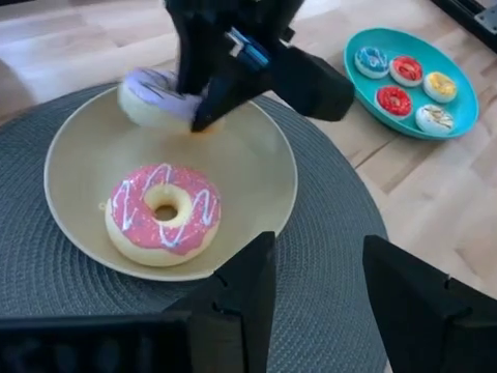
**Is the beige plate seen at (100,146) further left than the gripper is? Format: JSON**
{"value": true}

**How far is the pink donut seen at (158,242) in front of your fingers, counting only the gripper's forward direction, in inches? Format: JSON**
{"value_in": 4.4}

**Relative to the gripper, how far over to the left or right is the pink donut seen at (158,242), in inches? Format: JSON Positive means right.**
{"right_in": -4.2}

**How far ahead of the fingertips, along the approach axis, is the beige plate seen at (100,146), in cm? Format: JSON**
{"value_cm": 17.1}

